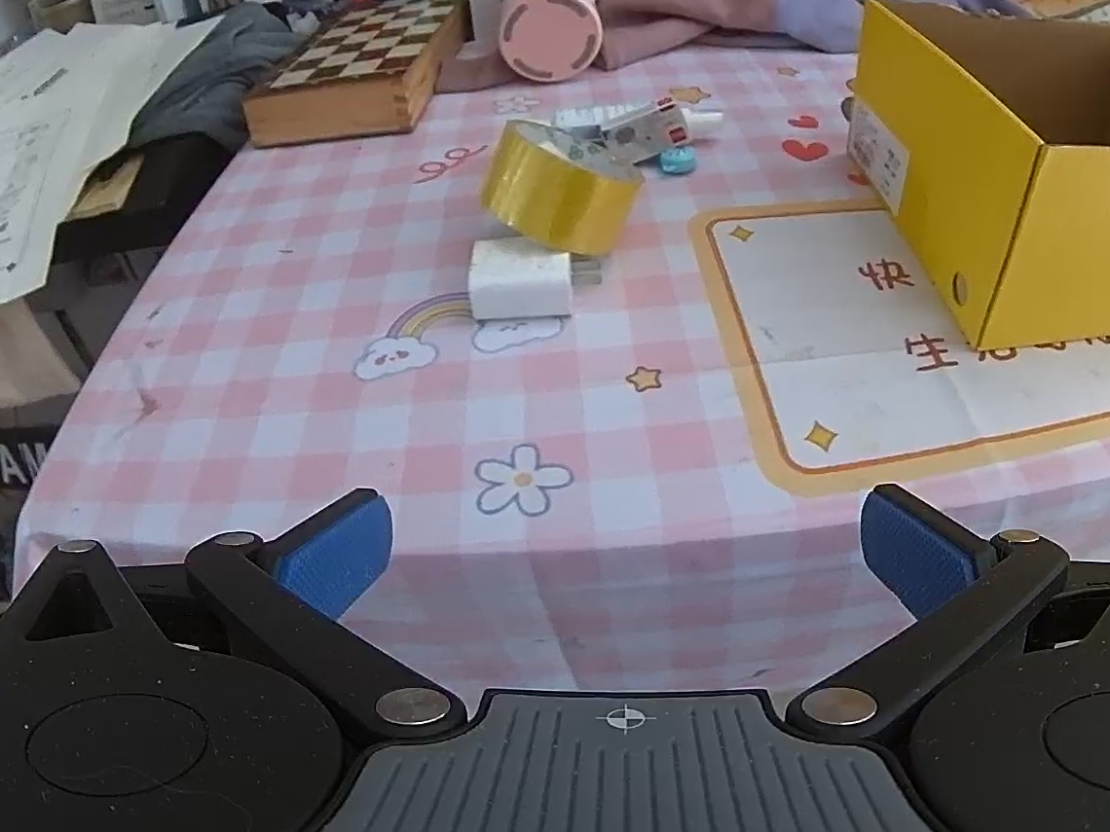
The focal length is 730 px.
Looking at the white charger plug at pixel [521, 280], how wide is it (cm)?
3.8
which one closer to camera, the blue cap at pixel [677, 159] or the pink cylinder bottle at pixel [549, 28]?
blue cap
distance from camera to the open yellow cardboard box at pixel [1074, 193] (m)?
0.267
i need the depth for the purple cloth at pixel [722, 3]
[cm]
63.3
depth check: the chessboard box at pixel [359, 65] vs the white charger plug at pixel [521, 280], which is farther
chessboard box
